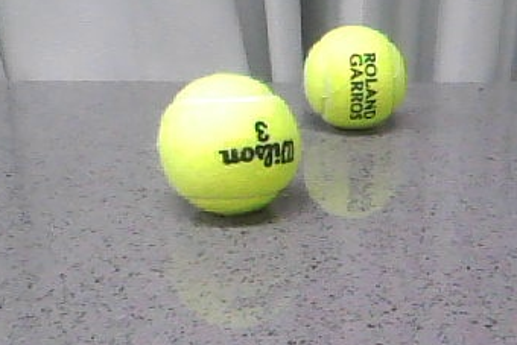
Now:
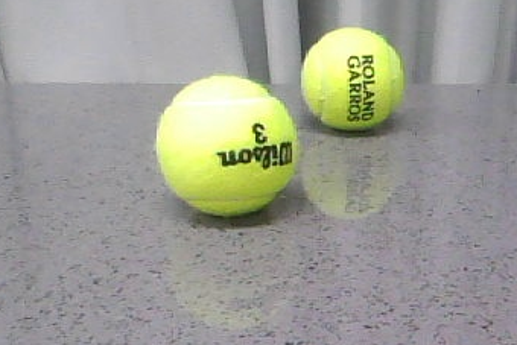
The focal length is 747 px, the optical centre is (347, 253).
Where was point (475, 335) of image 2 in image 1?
[478, 334]
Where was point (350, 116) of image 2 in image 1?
[352, 114]
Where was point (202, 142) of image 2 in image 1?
[204, 140]
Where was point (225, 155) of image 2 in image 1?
[227, 154]
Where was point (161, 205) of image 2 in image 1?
[163, 204]
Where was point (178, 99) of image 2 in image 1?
[180, 97]
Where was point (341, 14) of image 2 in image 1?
[343, 12]
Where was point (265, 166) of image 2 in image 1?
[267, 164]
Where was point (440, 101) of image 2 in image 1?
[442, 99]
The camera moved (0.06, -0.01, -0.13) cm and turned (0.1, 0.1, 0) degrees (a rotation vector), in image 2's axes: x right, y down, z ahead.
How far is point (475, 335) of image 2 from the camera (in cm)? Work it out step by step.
Match in image 1: (478, 334)
Lens distortion: small
Corrected for the turn = (478, 334) rotated by (-0.1, -0.1, 0) degrees = (477, 335)
Shift in x = 477 - 475 = 2 px, too small to triangulate
Depth ~ 28.3 cm
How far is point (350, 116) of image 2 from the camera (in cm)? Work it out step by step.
Match in image 1: (352, 114)
Lens distortion: small
Corrected for the turn = (352, 114) rotated by (-0.1, -0.1, 0) degrees = (351, 115)
Shift in x = 351 - 350 = 1 px, too small to triangulate
Depth ~ 49.3 cm
